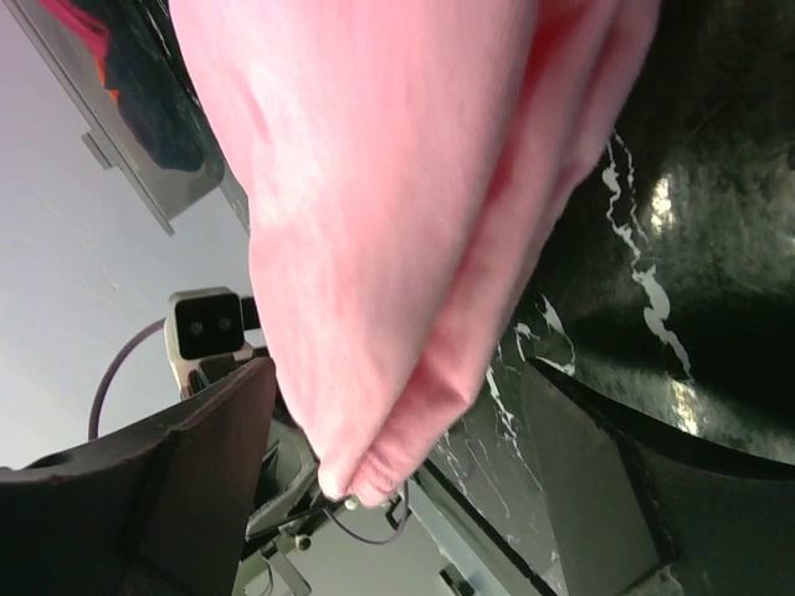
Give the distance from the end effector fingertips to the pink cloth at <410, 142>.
Roughly 3 in.
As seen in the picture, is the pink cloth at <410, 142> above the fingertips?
Yes.
